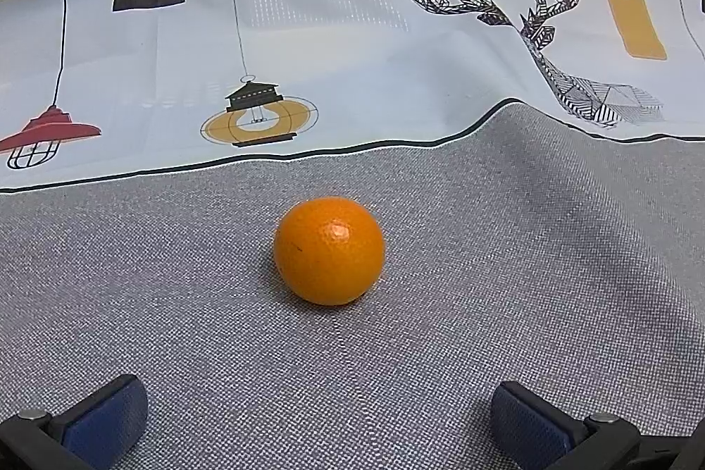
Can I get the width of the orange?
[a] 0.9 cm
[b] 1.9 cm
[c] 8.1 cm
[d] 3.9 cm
d
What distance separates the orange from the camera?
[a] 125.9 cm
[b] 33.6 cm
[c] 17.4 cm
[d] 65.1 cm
c
